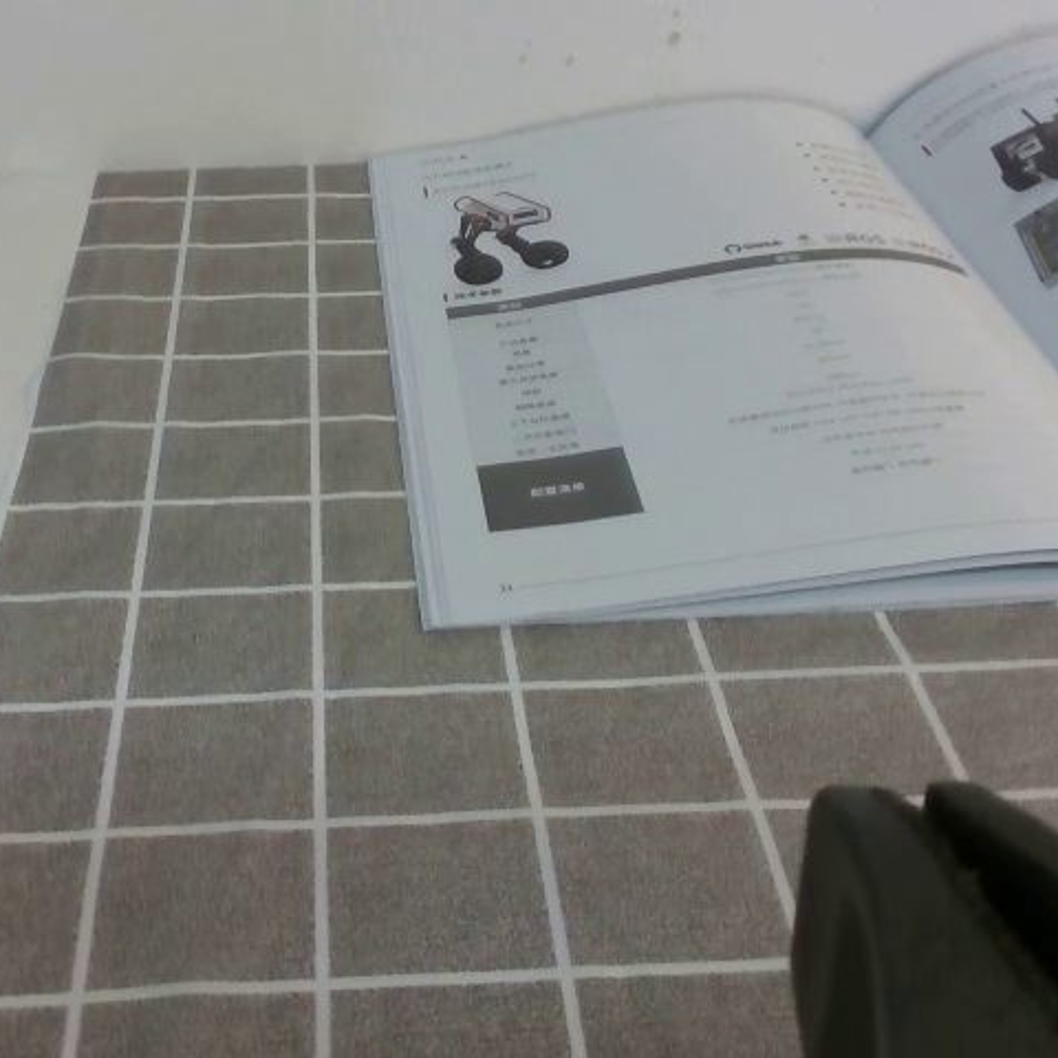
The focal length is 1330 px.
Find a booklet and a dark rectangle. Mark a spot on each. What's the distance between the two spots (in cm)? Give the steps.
Booklet: at (735, 353), depth ≈ 43.4 cm
Dark rectangle: at (594, 483), depth ≈ 39.0 cm
Gap in the image plane ≈ 6.9 cm
Depth gap = 43.4 - 39.0 = 4.4 cm
Distance = √(gap in the image plane² + depth gap²) = √(6.9² + 4.4²) = 8.2 cm
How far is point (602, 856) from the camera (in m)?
0.29
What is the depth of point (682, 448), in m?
0.40
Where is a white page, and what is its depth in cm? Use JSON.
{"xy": [1019, 221], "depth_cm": 49.8}
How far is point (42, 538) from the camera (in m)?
0.38
